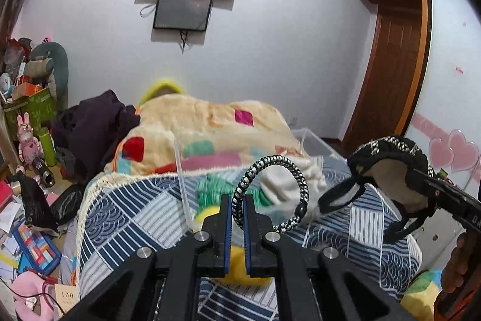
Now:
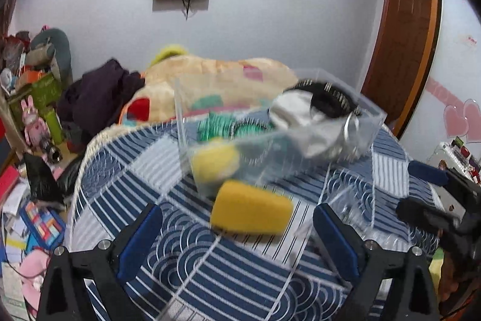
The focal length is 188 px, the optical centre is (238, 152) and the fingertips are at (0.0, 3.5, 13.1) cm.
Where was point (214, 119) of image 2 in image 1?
[212, 182]
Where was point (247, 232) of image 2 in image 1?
[238, 283]
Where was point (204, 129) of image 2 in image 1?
[203, 192]
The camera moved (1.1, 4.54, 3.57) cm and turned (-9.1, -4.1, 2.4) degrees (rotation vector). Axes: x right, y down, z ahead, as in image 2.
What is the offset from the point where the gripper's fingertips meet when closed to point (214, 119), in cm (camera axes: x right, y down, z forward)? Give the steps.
Match in image 1: (212, 182)
Lens distortion: small
With the camera's turn undone = (212, 182) rotated by (9.1, 4.1, -2.4) degrees = (226, 153)
Parallax in y = 153 - 119 = 34 px
Pixels from centre = 153 - 152 = 1 px
Depth = (focal length * move down - pixels from centre * move ahead) / parallax = (188 * 4.54 - 1 * 3.57) / 34 = (853.52 - 3.57) / 34 = 849.95 / 34 = 25.0 cm
Right of the camera ≈ -3.2 cm
Down from the camera ≈ -4.6 cm
Offset = (right, down, depth) - fingertips = (-3.2, -4.6, 25.0) - (0.0, 3.5, 13.1) = (-3.2, -8.1, 11.9) cm
If I closed now, would that point be between the fingertips? no
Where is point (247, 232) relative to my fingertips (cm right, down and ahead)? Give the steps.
Match in image 1: (238, 283)
Lens distortion: too large to triangulate
Depth ≈ 14.9 cm
Right of the camera ≈ 0.8 cm
Down from the camera ≈ 6.7 cm
Offset = (right, down, depth) - fingertips = (0.8, 6.7, 14.9) - (0.0, 3.5, 13.1) = (0.8, 3.2, 1.8) cm
If I closed now, would that point be between the fingertips? no
